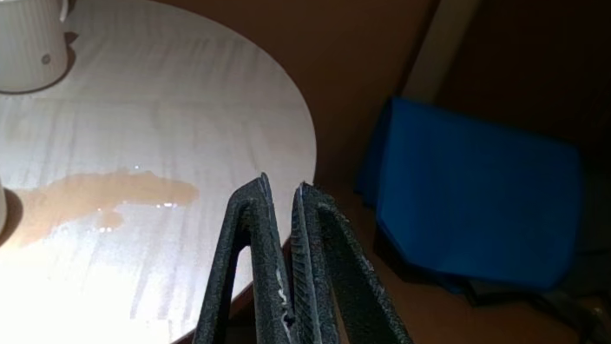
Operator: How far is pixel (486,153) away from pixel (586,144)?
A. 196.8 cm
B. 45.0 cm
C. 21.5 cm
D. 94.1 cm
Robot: C. 21.5 cm
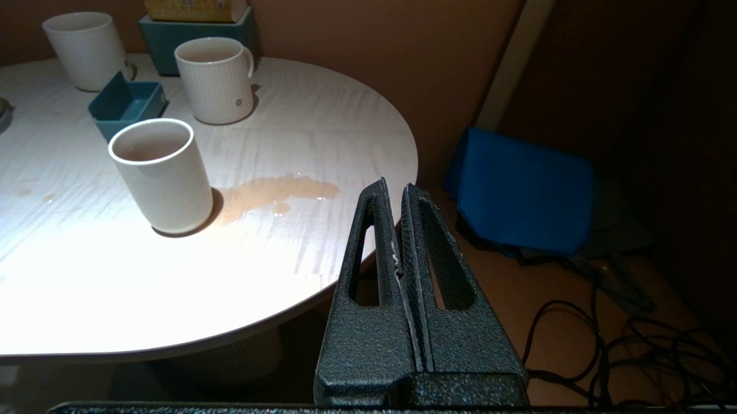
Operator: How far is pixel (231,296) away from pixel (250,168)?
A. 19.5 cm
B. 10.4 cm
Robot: A. 19.5 cm
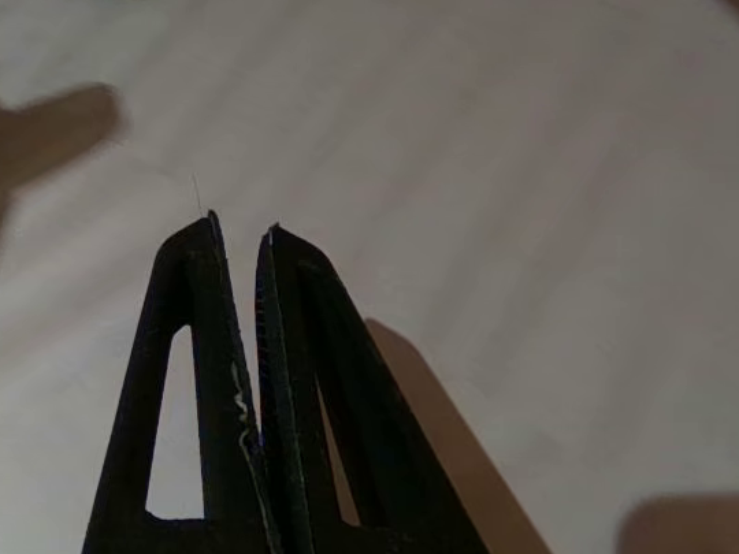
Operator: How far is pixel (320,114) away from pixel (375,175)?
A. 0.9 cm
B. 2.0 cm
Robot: B. 2.0 cm
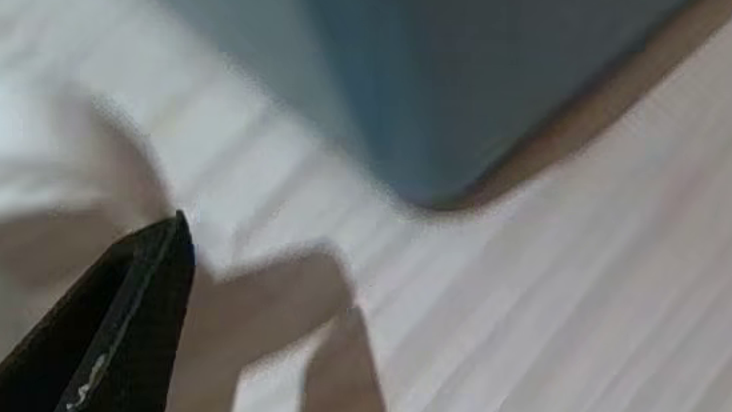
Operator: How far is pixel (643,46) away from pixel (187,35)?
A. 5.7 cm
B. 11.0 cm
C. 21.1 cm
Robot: B. 11.0 cm
